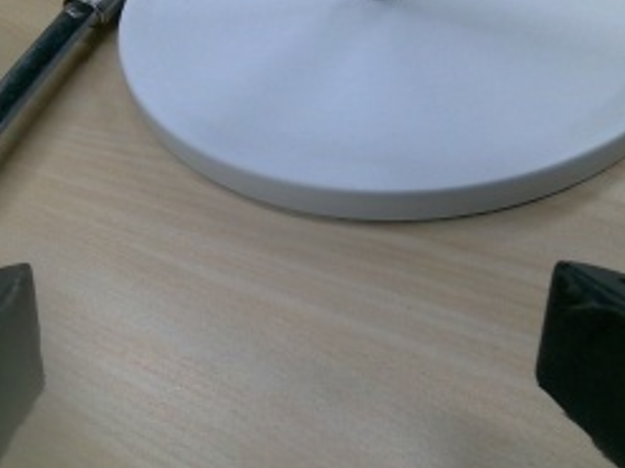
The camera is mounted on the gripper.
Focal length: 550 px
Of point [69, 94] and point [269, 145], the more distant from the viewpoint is point [69, 94].
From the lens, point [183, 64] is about 19.7 centimetres away.
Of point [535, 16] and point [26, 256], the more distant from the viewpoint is point [535, 16].
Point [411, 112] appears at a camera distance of 17.6 centimetres.
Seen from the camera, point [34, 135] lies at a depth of 19.6 centimetres.
